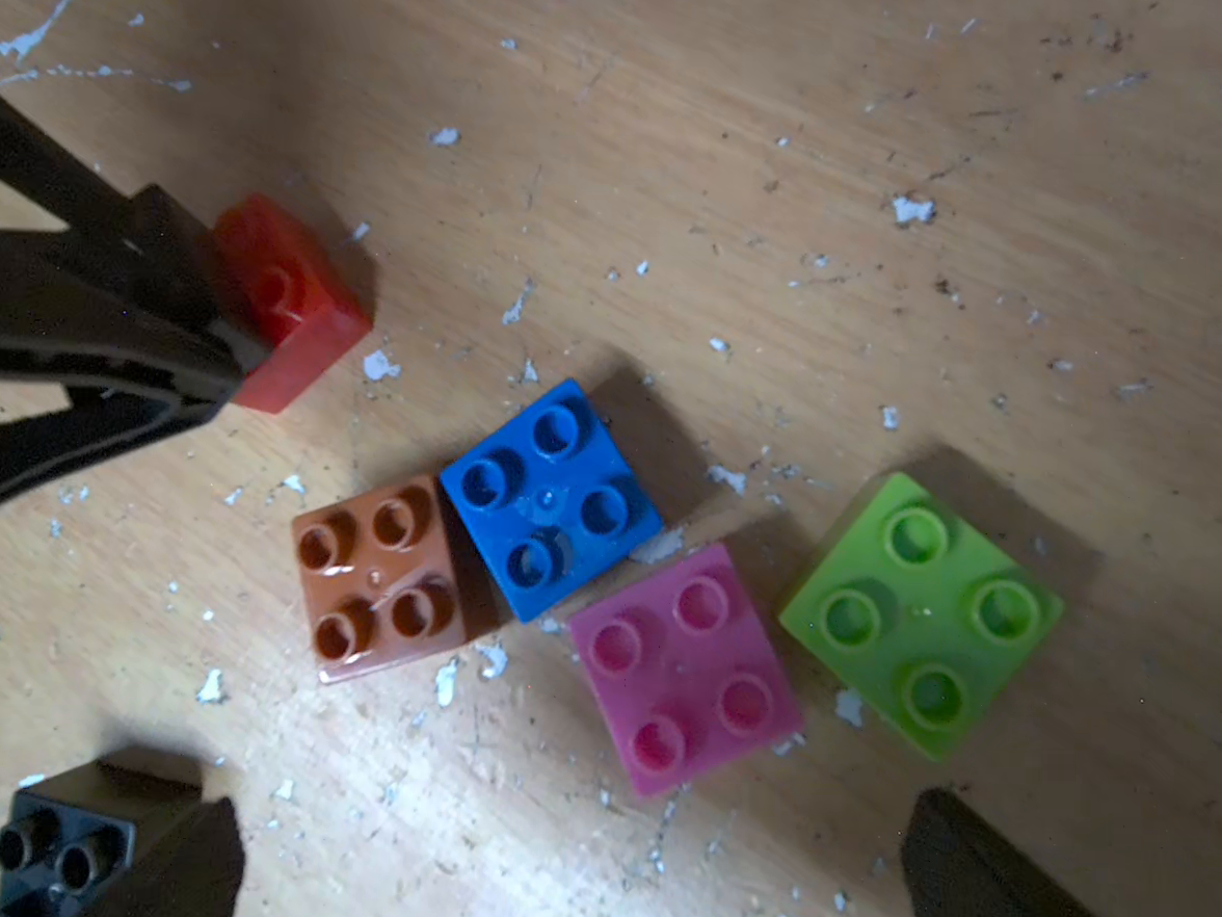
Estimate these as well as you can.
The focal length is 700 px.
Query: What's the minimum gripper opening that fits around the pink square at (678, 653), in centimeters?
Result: Somewhere near 3.1 cm.
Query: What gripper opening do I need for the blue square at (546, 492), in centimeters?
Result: Maybe 3.1 cm.
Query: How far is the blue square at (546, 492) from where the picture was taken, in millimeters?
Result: That's 128 mm.
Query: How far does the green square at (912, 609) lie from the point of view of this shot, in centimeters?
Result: Maybe 11.3 cm.
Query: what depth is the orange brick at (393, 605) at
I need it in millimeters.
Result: 128 mm or so.
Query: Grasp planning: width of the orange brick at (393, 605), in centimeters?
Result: About 3.1 cm.
